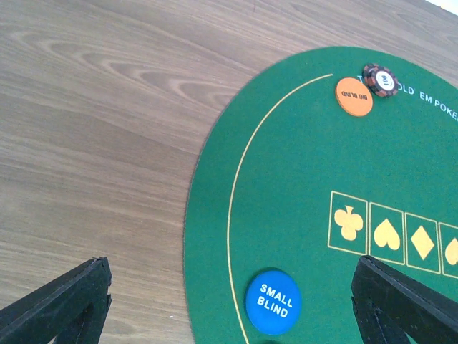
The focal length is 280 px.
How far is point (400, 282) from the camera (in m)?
0.075
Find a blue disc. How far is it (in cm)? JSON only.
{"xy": [273, 297], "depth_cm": 22.6}
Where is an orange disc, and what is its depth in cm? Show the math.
Pixel: (353, 96)
Edges: (339, 81), (368, 111)
Span in pixels = √((368 - 339)² + (111 - 81)²) = 42 px
Actual span ≈ 4.8 cm
Depth = focal length · actual span / span in pixels = 280 · 4.8 / 42 = 32.0 cm
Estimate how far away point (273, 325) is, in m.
0.220
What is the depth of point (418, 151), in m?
0.327
